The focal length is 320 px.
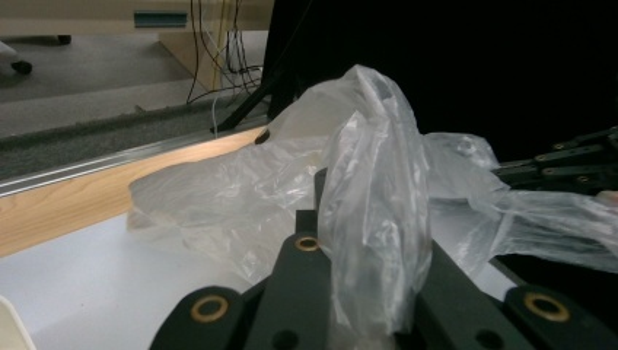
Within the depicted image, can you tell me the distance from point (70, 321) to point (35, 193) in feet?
0.602

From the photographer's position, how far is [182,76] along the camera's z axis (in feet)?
5.595

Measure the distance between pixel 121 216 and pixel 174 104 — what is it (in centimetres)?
128.8

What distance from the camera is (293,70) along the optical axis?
1446 millimetres

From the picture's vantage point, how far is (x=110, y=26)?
118.8 centimetres

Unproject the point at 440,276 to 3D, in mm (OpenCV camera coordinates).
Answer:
(28, 21, 67)

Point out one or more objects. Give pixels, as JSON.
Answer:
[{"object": "bunched plastic bag", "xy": [372, 203]}]

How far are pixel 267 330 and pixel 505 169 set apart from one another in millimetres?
294

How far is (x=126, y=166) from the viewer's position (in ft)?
1.460

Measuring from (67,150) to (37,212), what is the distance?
99.9 centimetres

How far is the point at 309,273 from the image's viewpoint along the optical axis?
0.222 feet

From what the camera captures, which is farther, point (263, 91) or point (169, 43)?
point (169, 43)

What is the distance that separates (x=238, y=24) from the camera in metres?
1.566

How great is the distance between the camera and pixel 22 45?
1.482 m

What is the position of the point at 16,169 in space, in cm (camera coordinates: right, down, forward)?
(-97.8, -1.8, 104.9)

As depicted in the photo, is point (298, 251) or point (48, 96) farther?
point (48, 96)

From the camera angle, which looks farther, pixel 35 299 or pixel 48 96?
pixel 48 96

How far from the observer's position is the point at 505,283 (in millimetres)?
431
